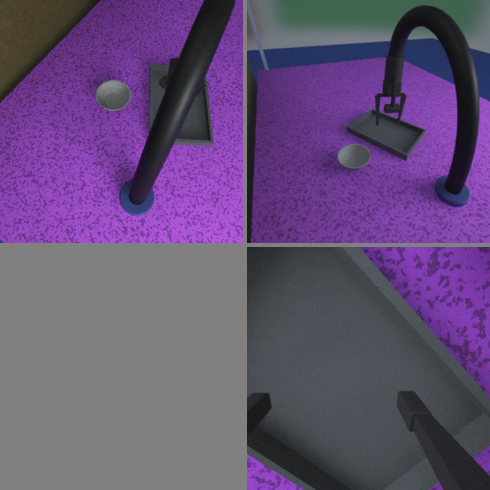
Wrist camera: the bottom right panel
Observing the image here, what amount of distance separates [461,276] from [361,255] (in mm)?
86

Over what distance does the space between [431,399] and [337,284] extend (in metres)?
0.13

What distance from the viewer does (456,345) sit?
15.5 cm

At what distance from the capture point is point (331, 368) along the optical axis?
0.15 metres

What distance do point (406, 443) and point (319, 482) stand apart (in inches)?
3.81

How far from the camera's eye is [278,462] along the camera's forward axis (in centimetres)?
14.7

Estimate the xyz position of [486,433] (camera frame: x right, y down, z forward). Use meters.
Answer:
(0.108, 0.060, 0.163)

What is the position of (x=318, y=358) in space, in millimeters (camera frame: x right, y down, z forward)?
(-45, -8, 142)

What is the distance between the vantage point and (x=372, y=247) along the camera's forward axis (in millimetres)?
124

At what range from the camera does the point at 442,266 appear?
13.4 centimetres

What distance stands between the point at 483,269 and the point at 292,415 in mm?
208

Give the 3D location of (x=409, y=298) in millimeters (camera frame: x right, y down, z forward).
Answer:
(33, -58, 138)

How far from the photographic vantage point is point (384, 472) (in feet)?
0.62

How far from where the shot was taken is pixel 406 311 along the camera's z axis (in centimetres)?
11.6

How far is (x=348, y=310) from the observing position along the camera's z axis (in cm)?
13.3

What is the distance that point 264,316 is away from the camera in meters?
0.13
